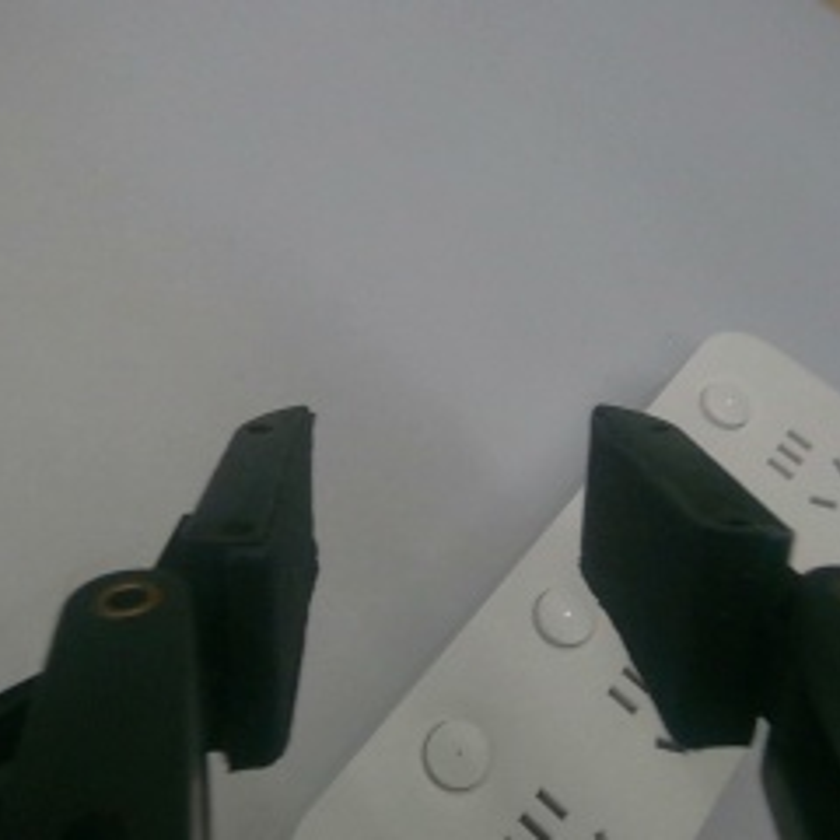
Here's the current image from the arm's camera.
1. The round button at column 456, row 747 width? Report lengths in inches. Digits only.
0.5
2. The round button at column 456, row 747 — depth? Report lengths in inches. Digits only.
6.6
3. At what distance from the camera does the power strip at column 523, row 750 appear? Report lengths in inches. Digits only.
6.7
